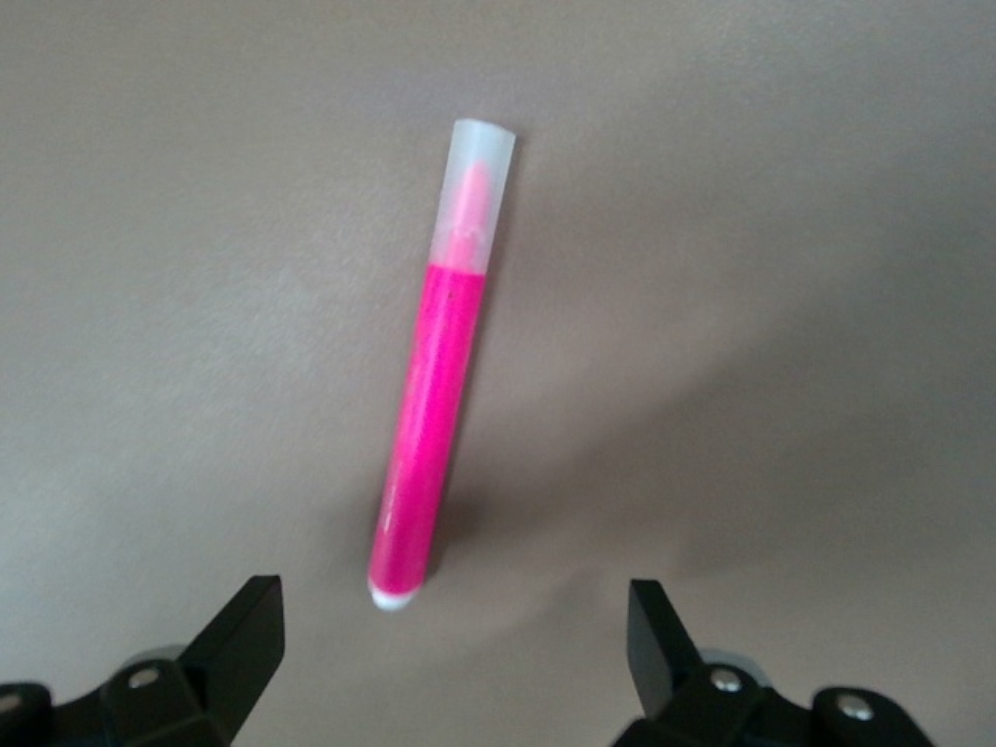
For my lab report, what is the width of the pen? 0.016 metres
Along its longest axis, how long is the pen? 0.133 metres
Depth to the pen, please. 0.157 metres
